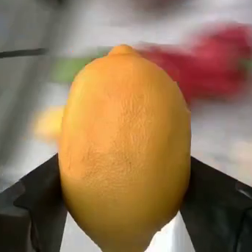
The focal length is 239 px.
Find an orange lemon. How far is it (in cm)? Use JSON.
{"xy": [125, 149], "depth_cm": 7.4}
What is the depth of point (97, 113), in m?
0.078
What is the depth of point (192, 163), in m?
0.089
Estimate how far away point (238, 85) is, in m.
0.230
